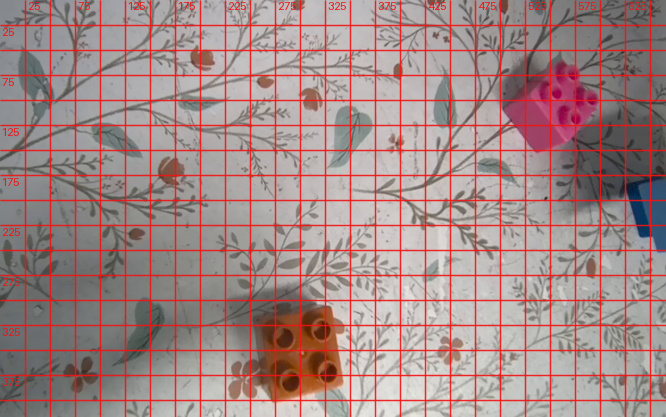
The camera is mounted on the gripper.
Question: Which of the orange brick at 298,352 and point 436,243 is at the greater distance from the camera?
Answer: point 436,243

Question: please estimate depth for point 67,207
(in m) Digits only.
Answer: 0.149

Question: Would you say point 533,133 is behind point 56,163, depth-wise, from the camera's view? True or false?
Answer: True

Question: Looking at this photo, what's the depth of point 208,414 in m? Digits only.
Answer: 0.156

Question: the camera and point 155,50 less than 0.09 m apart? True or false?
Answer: False

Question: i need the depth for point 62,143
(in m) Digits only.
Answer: 0.152

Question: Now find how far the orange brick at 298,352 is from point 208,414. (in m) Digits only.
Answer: 0.048

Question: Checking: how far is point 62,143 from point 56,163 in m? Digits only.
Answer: 0.009

